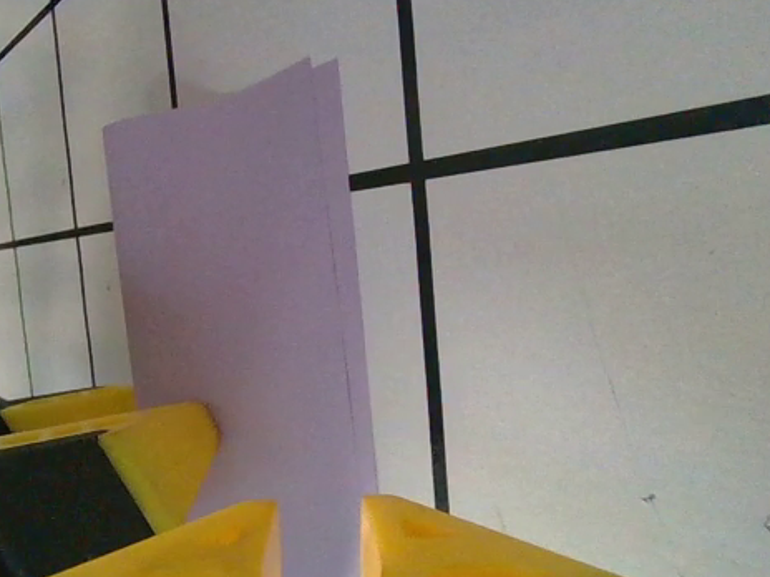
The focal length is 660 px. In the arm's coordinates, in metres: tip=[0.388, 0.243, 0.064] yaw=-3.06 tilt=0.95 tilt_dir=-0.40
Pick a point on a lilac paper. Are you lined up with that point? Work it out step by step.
Lilac paper: at (231, 208)
Going straight down, the gripper lands at: (524, 453)
Error right in the image ≈ -0.095 m
Error up in the image ≈ 0.051 m
Image right, in the arm's axes = (cos(yaw), sin(yaw)) = (cos(-3.06), sin(-3.06)) = (-0.997, -0.082)
Image up, in the arm's axes = (-sin(yaw), cos(yaw)) = (0.082, -0.997)
Move = error right * image right + error up * image up = -0.095 * (-0.997, -0.082) + 0.051 * (0.082, -0.997) = (0.099, -0.043) m
Goal = tip + move = (0.388, 0.243) + (0.099, -0.043) = (0.487, 0.200) m
Length of the move = sqrt(0.099^2 + (-0.043)^2) = 0.108 m
Lined up (within 0.02 m)? 0.108 >= 0.02, so no
